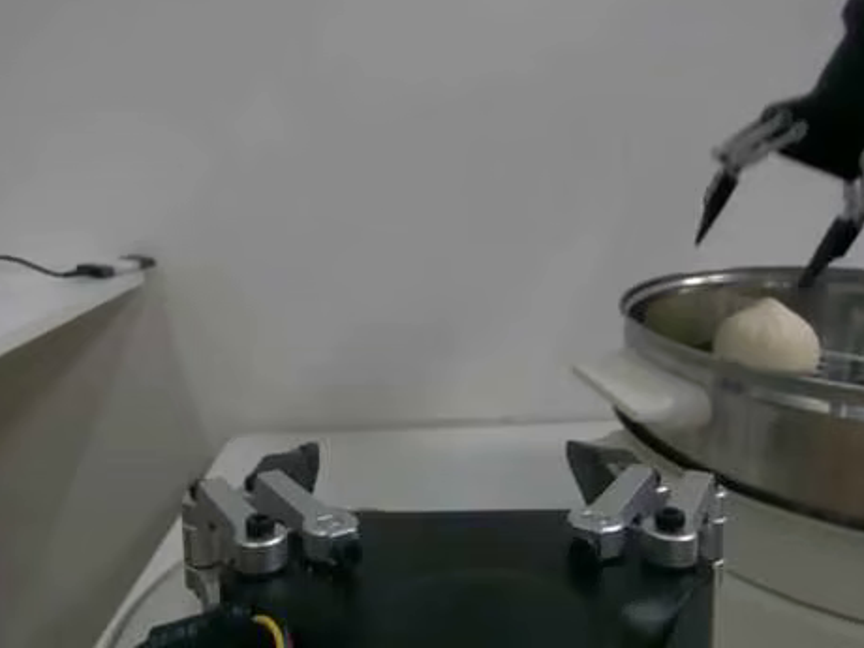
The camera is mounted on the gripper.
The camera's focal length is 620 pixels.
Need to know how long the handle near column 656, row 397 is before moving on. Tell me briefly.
close to 7.8cm

